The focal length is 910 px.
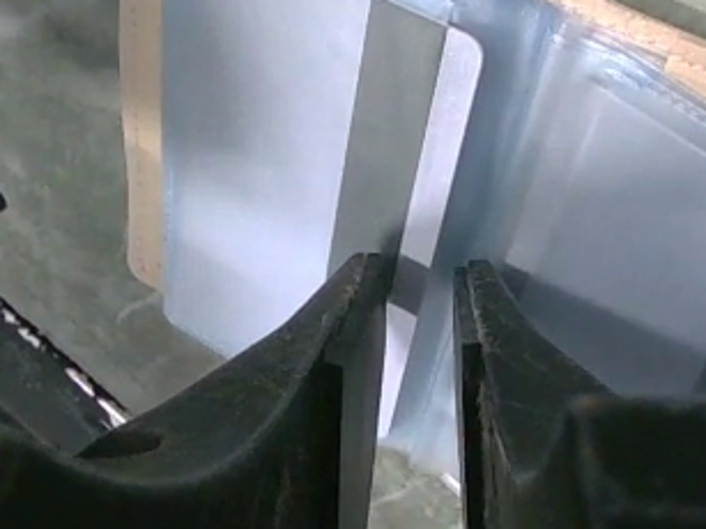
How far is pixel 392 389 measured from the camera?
0.169 m

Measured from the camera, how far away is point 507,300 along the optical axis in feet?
0.392

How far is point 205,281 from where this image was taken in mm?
187

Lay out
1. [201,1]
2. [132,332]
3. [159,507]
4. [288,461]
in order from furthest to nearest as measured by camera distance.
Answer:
[132,332], [201,1], [288,461], [159,507]

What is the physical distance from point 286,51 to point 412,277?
0.138 feet

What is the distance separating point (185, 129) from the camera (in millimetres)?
170

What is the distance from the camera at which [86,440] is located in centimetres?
28.3

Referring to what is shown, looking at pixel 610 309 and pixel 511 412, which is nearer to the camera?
pixel 511 412

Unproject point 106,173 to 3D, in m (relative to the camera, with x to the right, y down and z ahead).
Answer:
(-0.056, -0.021, 0.214)

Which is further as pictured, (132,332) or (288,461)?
(132,332)

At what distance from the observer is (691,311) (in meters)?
0.125

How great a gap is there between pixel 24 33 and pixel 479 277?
13.3 cm

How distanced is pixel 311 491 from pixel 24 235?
192mm

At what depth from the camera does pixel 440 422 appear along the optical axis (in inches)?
6.75

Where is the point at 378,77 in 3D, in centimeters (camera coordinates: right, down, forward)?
(0.4, -2.8, 13.5)

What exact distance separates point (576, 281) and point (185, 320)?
94 millimetres

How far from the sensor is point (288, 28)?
142 mm

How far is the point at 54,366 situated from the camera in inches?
10.79

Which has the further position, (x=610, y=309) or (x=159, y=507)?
(x=610, y=309)

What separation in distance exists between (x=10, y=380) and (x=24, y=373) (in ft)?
0.036

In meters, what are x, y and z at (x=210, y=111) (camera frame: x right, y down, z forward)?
(-0.025, -0.027, 0.163)

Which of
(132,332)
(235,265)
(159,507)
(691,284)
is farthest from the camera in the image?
(132,332)

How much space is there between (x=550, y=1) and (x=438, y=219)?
0.038m
